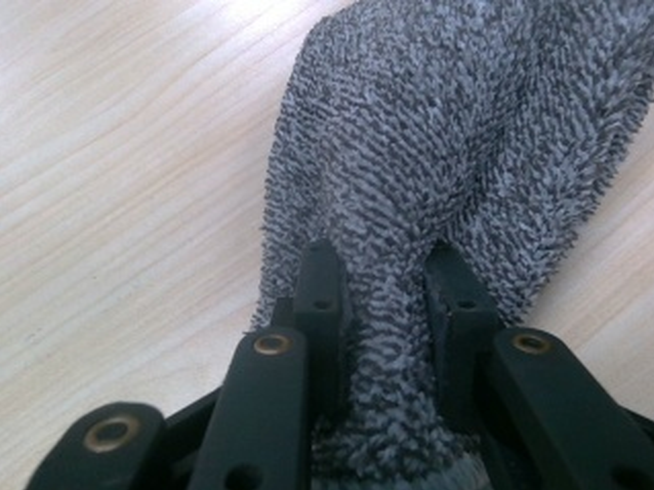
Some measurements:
Of the spot at pixel (585, 378) and the spot at pixel (374, 206), the one farther from the camera is the spot at pixel (374, 206).
The distance from the camera to the grey cloth seen at (472, 132) is 9.4 cm.
Between the spot at pixel (556, 48) and the spot at pixel (650, 404), the object deeper in the scene is the spot at pixel (650, 404).
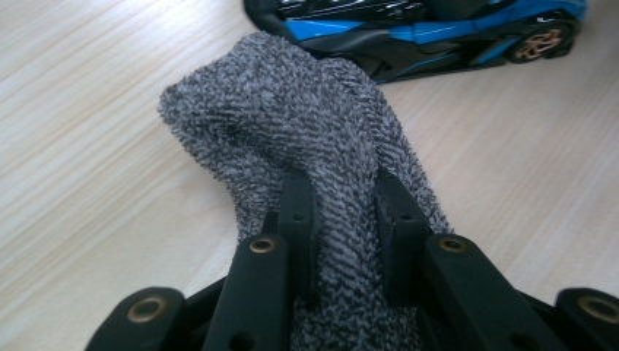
Of the grey knitted cloth seen at (307, 125) and the spot at pixel (555, 152), the one farther from the camera is the spot at pixel (555, 152).
The distance from the camera to the spot at pixel (610, 168) is 12.5 cm.
Between the spot at pixel (389, 27) and the spot at pixel (494, 69), the object deeper in the scene is the spot at pixel (494, 69).
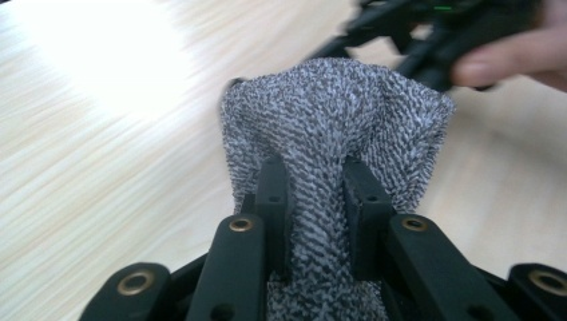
Of the spot at pixel (161, 258) and the spot at pixel (548, 145), the one farther from the camera is the spot at pixel (548, 145).
The distance from the camera to the spot at pixel (502, 75) is 15.2 cm.
Between the spot at pixel (127, 189) and the spot at pixel (395, 129), the object deeper in the scene is the spot at pixel (127, 189).
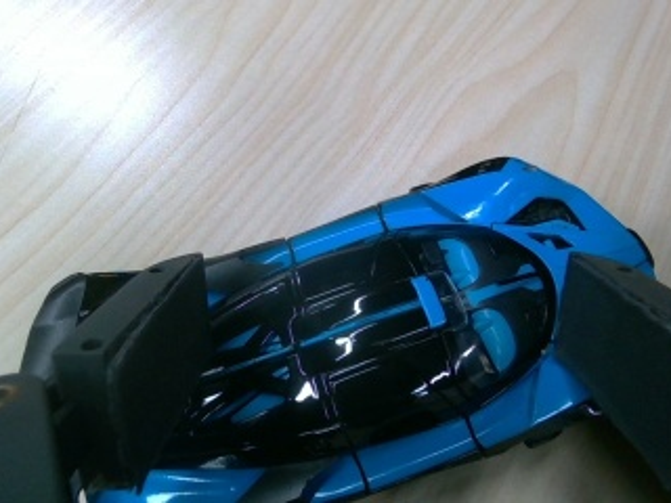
Of the wooden table seen at (212, 126) and the spot at pixel (586, 336), the one farther from the camera is the wooden table seen at (212, 126).
The distance from the camera to the spot at pixel (439, 443) is 9.5 cm.
Between the blue toy car seen at (399, 346) and the spot at pixel (579, 141), the object deeper in the scene is the spot at pixel (579, 141).
